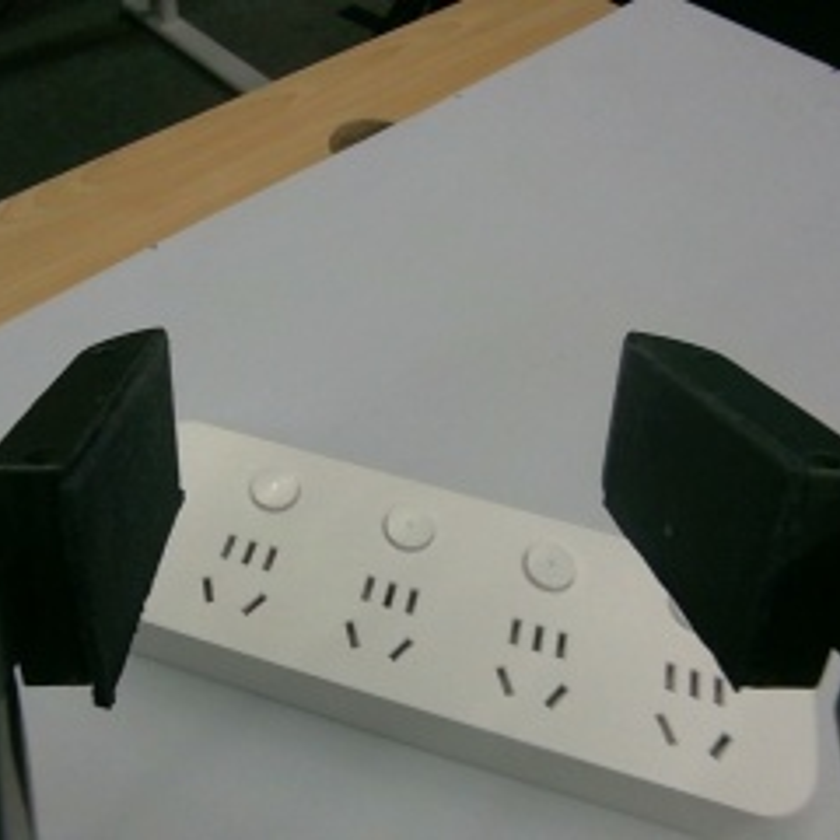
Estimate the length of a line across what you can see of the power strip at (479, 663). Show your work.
Actual size: about 7.1 cm
Edge pixels: (451, 753), (526, 516)
Size in pixels = sqrt((526 - 451)^2 + (753 - 516)^2) = 249 px
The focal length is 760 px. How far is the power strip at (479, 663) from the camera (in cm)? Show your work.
Distance from the camera = focal length * actual size / size in pixels = 760 * 7.1 / 249 = 21.7 cm
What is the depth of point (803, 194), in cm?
37.6
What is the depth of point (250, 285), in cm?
32.7
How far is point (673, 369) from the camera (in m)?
0.10
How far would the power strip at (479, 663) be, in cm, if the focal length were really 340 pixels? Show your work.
Distance from the camera = focal length * actual size / size in pixels = 340 * 7.1 / 249 = 9.7 cm
